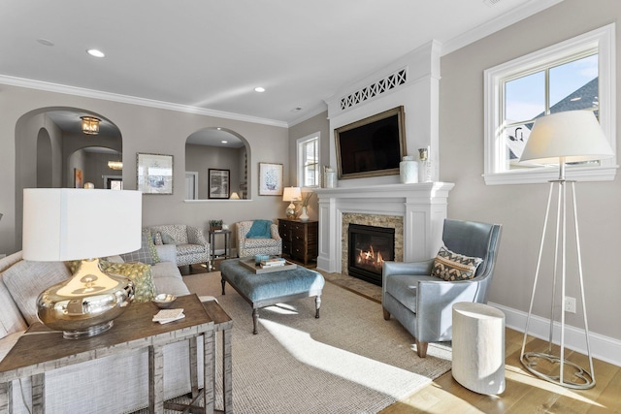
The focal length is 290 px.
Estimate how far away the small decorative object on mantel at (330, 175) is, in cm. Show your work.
Edge pixels: (330, 166), (330, 188)
Actual size ~ 34.5 cm
Size in the image = 188 - 166 = 22 px
Depth = focal length * actual size / size in the image = 290 * 34.5 / 22 = 454.8 cm
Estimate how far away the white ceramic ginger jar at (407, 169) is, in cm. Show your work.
Edge pixels: (409, 155), (409, 183)
Actual size ~ 32.1 cm
Size in the image = 183 - 155 = 28 px
Depth = focal length * actual size / size in the image = 290 * 32.1 / 28 = 332.5 cm
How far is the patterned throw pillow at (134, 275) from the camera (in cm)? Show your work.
Edge pixels: (100, 267), (151, 267)
Actual size ~ 31.3 cm
Size in the image = 151 - 100 = 51 px
Depth = focal length * actual size / size in the image = 290 * 31.3 / 51 = 178.0 cm
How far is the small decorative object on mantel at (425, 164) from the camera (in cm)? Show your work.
Edge pixels: (424, 147), (425, 182)
Actual size ~ 38.7 cm
Size in the image = sqrt((425 - 424)**2 + (182 - 147)**2) = 35 px
Depth = focal length * actual size / size in the image = 290 * 38.7 / 35 = 320.7 cm
